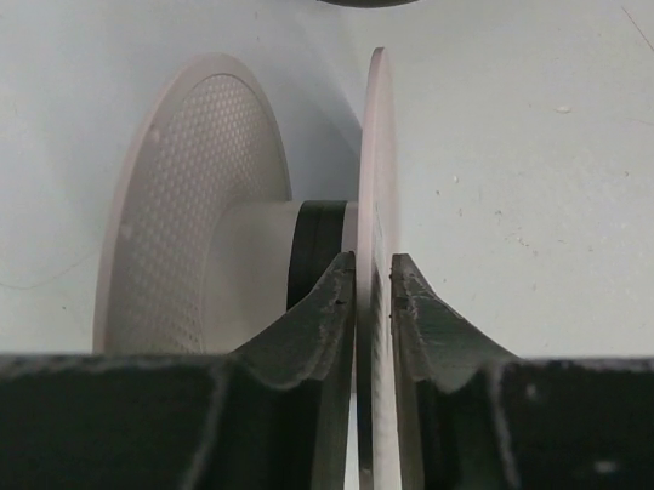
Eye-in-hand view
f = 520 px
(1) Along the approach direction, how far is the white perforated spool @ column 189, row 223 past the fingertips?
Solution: around 26 mm
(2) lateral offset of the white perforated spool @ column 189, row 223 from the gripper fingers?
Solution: left by 63 mm
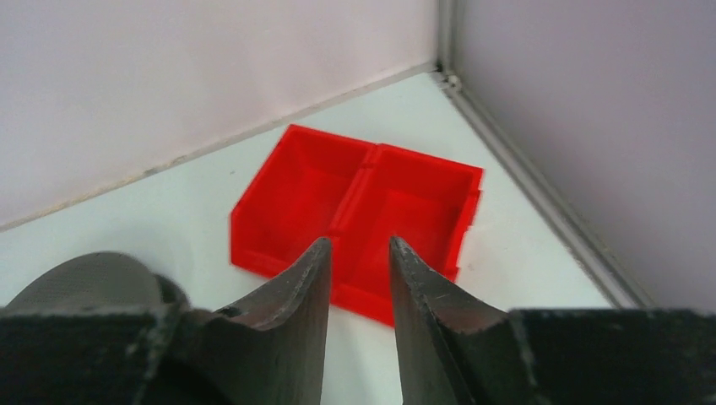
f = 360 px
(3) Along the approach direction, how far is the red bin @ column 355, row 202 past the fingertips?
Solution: around 158 mm
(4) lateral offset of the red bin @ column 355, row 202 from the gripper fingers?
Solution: left by 6 mm
